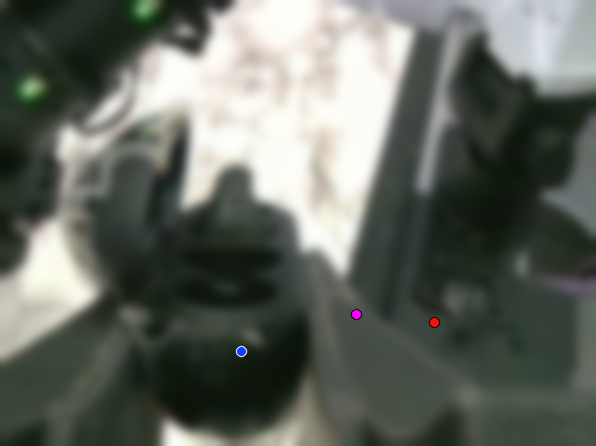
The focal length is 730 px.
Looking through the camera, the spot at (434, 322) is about 48.6 centimetres away.
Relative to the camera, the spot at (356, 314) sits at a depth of 10.6 centimetres.
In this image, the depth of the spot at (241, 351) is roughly 9.3 centimetres.
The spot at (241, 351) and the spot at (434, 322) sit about 40.8 centimetres from each other.
